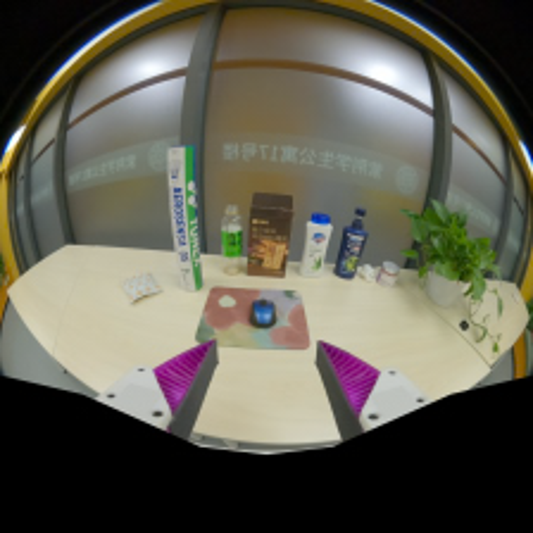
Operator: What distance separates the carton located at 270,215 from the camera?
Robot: approx. 54.5 cm
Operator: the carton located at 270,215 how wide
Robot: approx. 10.6 cm
